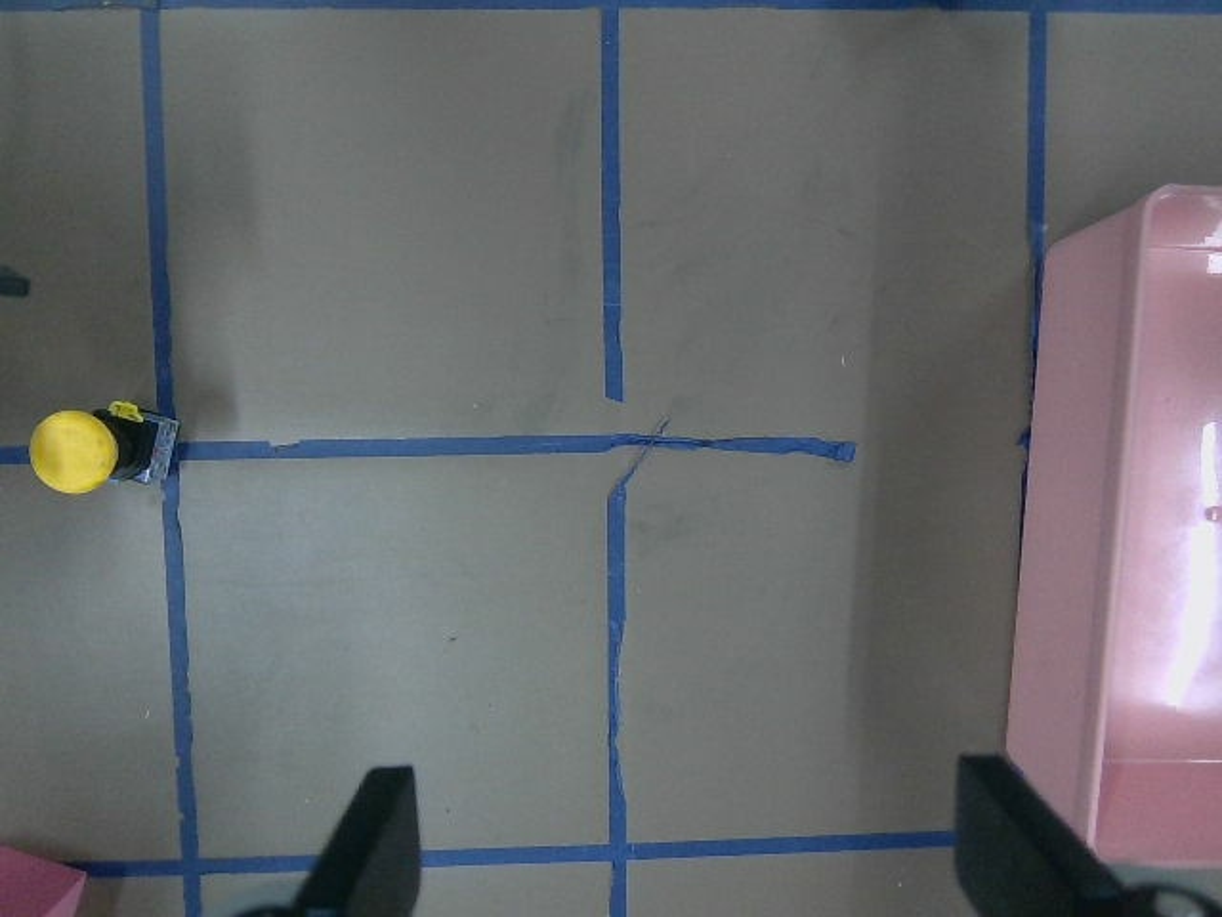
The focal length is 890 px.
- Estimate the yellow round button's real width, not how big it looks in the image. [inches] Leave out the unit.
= 1.5
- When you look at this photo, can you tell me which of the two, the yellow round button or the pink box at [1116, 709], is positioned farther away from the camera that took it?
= pink box
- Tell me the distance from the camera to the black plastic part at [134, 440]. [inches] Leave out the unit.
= 17.0
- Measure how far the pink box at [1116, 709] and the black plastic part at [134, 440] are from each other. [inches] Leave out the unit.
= 21.9
